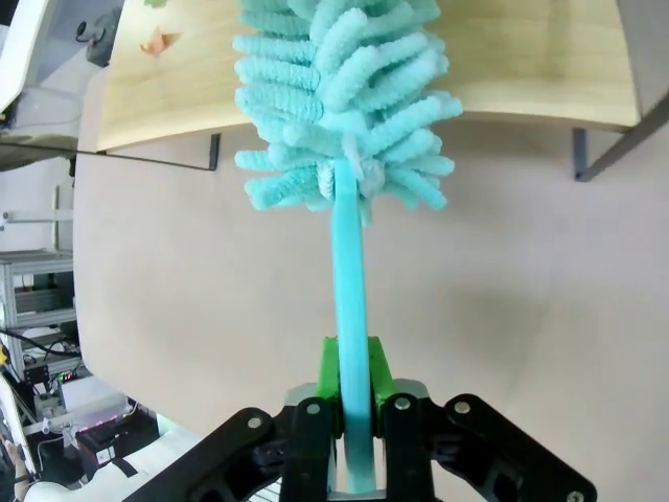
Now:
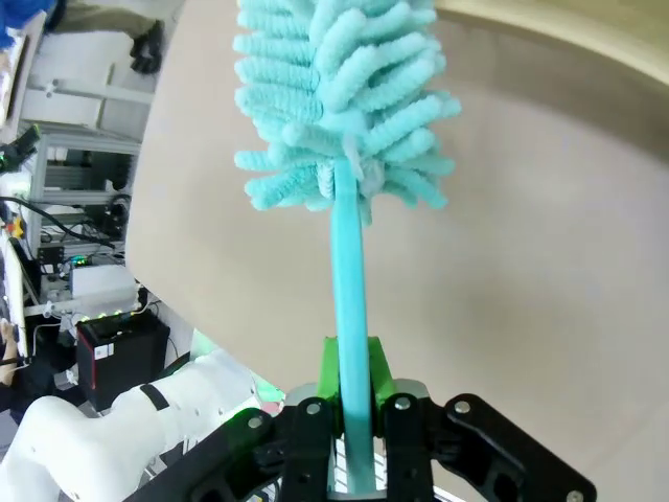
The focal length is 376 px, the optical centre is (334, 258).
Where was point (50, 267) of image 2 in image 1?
[42, 386]
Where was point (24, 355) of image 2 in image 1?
[33, 471]
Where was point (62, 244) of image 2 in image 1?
[45, 363]
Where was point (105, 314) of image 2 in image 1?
[101, 421]
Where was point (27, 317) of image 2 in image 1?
[28, 436]
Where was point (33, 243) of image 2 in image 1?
[18, 366]
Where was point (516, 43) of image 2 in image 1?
hidden
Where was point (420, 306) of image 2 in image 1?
[274, 344]
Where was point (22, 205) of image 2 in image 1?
[1, 333]
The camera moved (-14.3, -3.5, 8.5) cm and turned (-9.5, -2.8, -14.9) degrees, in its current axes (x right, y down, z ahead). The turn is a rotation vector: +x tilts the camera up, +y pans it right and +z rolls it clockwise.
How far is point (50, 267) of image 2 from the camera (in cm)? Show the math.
In image 1: (42, 386)
Lens distortion: too large to triangulate
Depth by eye ≈ 166.0 cm
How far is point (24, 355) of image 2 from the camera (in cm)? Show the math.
In image 1: (33, 471)
Lens distortion: too large to triangulate
Depth by eye ≈ 143.1 cm
